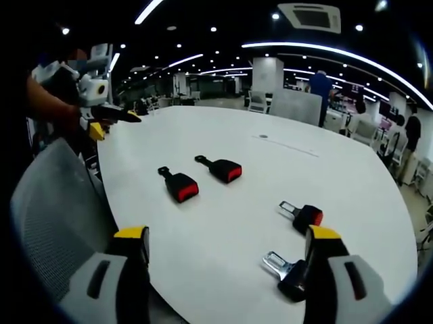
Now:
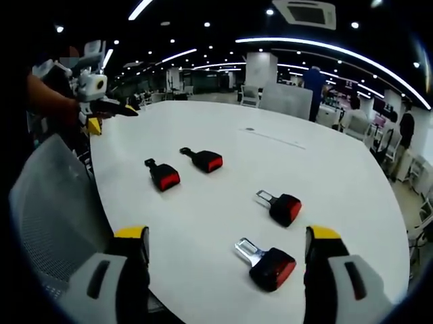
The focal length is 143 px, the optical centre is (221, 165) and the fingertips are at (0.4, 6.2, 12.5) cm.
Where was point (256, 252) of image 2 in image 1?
[283, 265]
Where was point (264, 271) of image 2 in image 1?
[294, 284]
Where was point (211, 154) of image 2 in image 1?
[229, 164]
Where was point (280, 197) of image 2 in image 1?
[303, 208]
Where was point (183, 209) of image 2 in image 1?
[204, 222]
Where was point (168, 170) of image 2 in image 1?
[185, 180]
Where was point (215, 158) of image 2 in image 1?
[234, 167]
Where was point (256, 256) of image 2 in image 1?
[284, 269]
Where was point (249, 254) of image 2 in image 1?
[277, 267]
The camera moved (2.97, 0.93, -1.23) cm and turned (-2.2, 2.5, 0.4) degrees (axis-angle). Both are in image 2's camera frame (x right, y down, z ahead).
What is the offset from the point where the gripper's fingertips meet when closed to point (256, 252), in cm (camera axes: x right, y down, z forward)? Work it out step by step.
Match in image 1: (283, 265)
Lens distortion: too large to triangulate
Estimated depth ≈ 16.0 cm
Right of the camera ≈ 4.6 cm
Down from the camera ≈ 11.5 cm
From the fingertips = (right, down, depth) − fingertips = (4.6, 11.5, 16.0) − (0.4, 6.2, 12.5) = (4.2, 5.3, 3.5) cm
Is that point where the fingertips would close? no
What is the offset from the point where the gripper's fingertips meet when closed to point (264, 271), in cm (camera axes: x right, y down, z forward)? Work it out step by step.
Match in image 1: (294, 284)
Lens distortion: too large to triangulate
Estimated depth ≈ 12.4 cm
Right of the camera ≈ 4.9 cm
Down from the camera ≈ 12.0 cm
From the fingertips = (right, down, depth) − fingertips = (4.9, 12.0, 12.4) − (0.4, 6.2, 12.5) = (4.5, 5.8, -0.1) cm
Is that point where the fingertips would close? no
